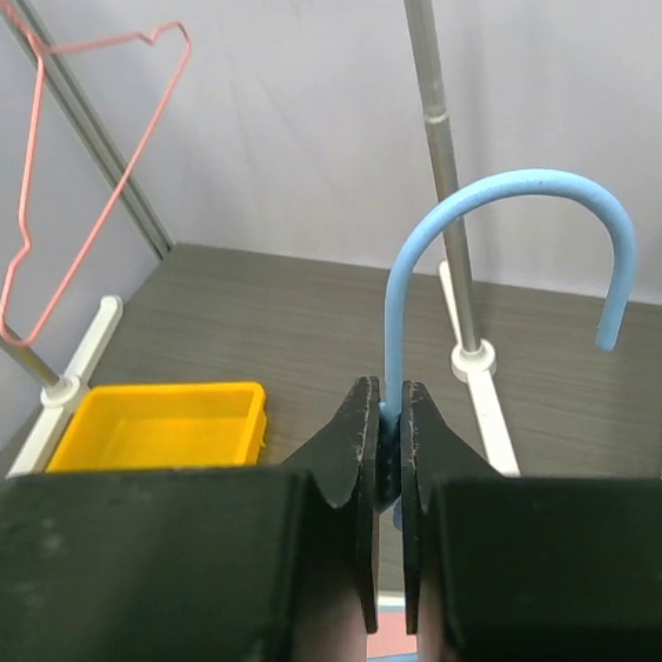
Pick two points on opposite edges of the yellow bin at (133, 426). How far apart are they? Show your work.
Real size ~ 24.9 cm
Opposite edges: (68, 429), (265, 422)
Size in pixels = sqrt((265 - 68)**2 + (429 - 422)**2) = 197 px
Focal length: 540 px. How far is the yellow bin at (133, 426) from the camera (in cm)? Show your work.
Distance = focal length * real size / size in pixels = 540 * 24.9 / 197 = 68.3 cm
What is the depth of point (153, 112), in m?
0.778
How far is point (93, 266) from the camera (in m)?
0.869
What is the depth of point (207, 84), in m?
0.716
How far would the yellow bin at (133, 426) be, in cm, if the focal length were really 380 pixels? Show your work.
Distance = focal length * real size / size in pixels = 380 * 24.9 / 197 = 48.0 cm
